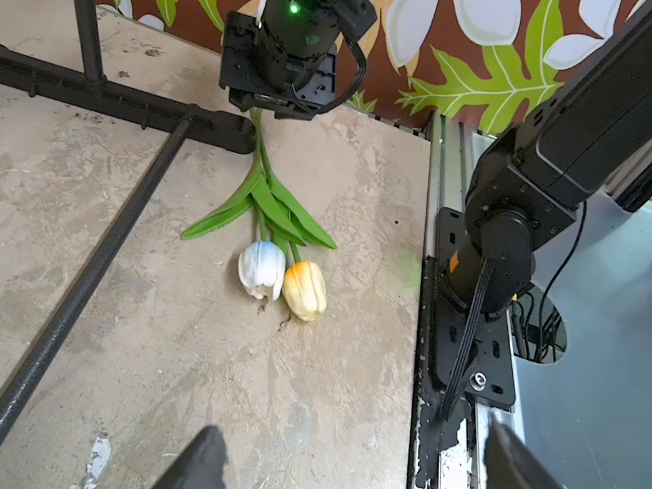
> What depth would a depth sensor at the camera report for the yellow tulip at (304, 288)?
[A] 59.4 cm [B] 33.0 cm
B
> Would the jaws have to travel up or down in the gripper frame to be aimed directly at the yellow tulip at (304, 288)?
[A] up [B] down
B
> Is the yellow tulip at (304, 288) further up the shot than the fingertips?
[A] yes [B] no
A
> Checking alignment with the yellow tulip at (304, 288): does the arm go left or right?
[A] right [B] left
B
